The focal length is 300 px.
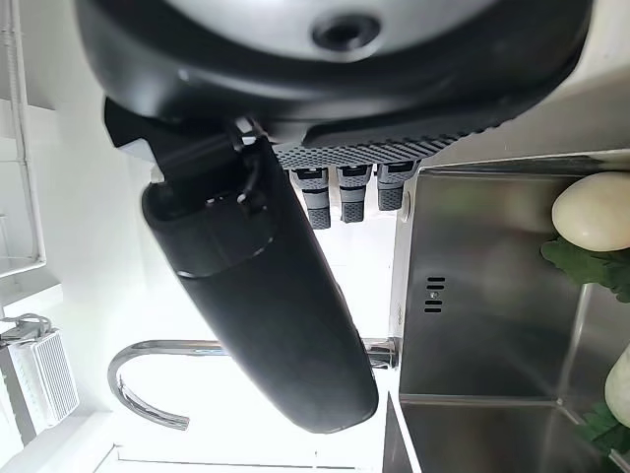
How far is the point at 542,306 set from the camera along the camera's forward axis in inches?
12.01

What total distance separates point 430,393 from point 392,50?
38.3cm

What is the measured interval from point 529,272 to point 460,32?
326mm

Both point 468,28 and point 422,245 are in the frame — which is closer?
point 468,28

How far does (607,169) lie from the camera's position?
0.270 meters

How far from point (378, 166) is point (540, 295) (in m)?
0.272

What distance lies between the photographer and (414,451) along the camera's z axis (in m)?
0.328

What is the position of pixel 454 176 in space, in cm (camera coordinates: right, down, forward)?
(13.4, -6.6, 28.4)

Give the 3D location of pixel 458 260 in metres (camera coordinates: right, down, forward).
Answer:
(0.147, 0.015, 0.303)

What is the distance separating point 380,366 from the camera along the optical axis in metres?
0.384

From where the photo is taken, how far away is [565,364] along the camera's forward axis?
1.038 ft

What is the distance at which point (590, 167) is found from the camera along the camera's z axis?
0.903ft

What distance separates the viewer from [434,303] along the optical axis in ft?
1.044

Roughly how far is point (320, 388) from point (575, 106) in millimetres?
159

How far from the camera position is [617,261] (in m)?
0.254

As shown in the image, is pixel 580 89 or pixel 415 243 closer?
pixel 580 89

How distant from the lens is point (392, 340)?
0.379 meters

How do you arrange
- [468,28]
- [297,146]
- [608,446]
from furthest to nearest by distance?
[608,446]
[297,146]
[468,28]

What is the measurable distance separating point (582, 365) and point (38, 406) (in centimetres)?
206.9

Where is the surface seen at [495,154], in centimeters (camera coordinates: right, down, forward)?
(11.0, -5.6, 18.1)

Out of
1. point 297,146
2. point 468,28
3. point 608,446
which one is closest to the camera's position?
point 468,28

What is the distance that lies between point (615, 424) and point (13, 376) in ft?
6.710

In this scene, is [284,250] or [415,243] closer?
[284,250]
